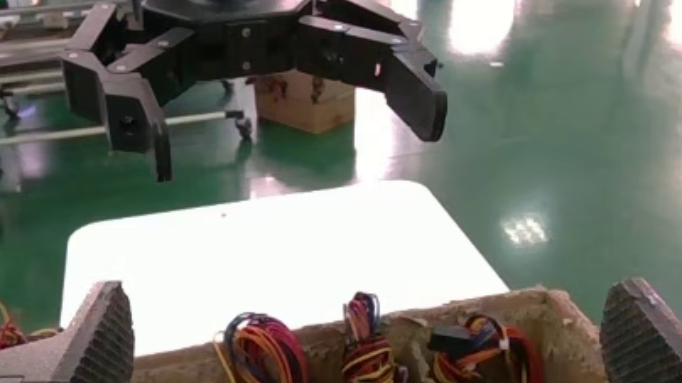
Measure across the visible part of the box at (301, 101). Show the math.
Real size: about 48.0 cm
Opposite edges: (255, 90), (353, 114)
Apparent size = sqrt((353 - 255)^2 + (114 - 90)^2) = 101 px
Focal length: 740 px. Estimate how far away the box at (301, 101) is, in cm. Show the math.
Depth = focal length * real size / apparent size = 740 * 48.0 / 101 = 351.7 cm
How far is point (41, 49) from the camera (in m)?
3.171
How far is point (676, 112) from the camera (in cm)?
341.1
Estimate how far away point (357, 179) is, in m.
2.947
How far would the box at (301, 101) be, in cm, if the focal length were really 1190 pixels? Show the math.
Depth = focal length * real size / apparent size = 1190 * 48.0 / 101 = 565.5 cm
